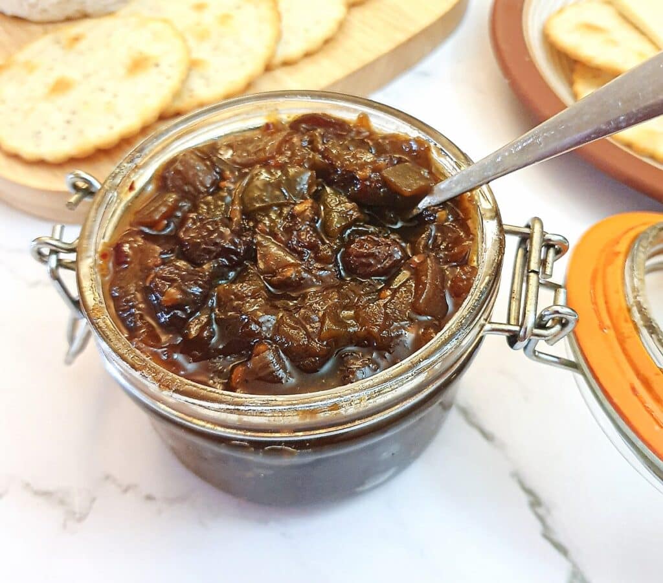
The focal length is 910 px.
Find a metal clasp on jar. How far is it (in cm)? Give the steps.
Pixel: (67, 261)
Opposite edges: (67, 174), (67, 363)
Span in the image = 363 − 174 = 189 px
Real span ≈ 4.6 cm
Distance = focal length × real span / span in the image = 910 × 4.6 / 189 = 22.1 cm
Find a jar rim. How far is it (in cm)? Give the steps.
Pixel: (278, 406)
Opposite edges: (79, 279), (497, 283)
Span in the image = √((497 − 79)² + (283 − 279)²) = 418 px
Real span ≈ 9.0 cm
Distance = focal length × real span / span in the image = 910 × 9.0 / 418 = 19.6 cm
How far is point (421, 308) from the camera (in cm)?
20.0
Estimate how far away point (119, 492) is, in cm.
23.5
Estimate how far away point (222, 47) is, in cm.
32.2
